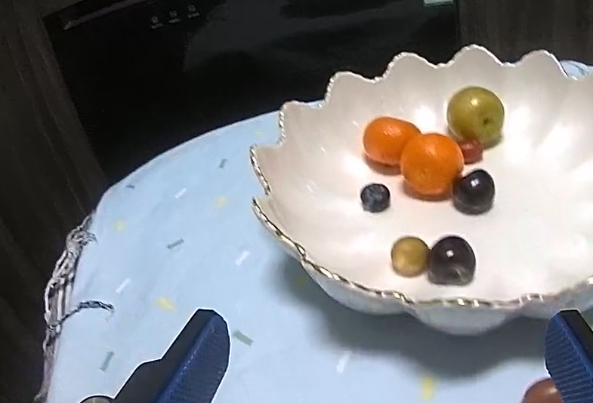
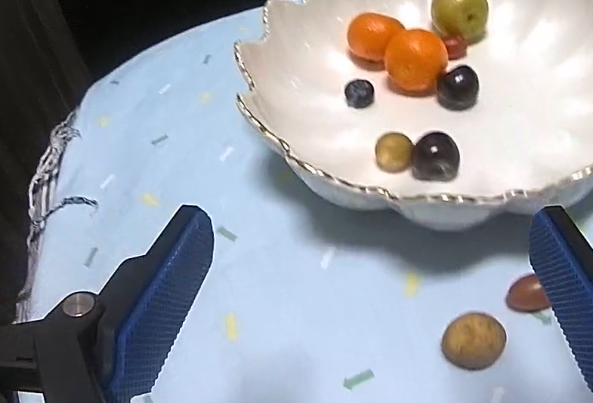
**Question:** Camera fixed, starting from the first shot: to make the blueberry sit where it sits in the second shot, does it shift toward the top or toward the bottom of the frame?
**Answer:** Toward the top

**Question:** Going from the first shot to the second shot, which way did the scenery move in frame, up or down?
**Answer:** Up

